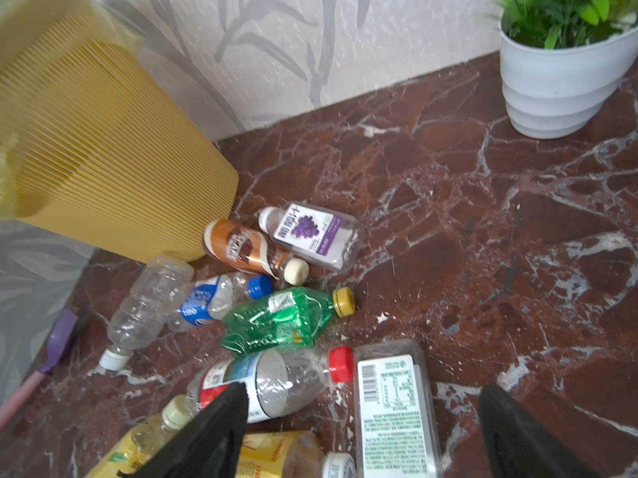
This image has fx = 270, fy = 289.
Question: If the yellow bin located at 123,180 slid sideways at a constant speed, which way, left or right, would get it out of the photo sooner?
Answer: left

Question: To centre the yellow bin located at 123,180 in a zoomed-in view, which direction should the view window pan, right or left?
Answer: left

